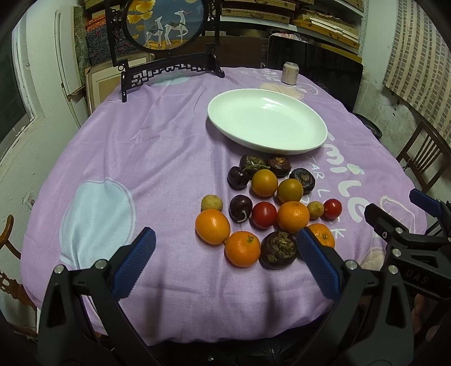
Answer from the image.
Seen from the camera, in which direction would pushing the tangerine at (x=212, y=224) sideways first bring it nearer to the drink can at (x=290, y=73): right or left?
Right
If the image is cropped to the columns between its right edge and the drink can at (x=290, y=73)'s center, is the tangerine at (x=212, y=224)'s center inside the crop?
No
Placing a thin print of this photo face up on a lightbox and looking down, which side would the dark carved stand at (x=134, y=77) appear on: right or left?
Left
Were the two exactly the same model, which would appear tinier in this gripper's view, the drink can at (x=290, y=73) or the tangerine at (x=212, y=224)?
The drink can
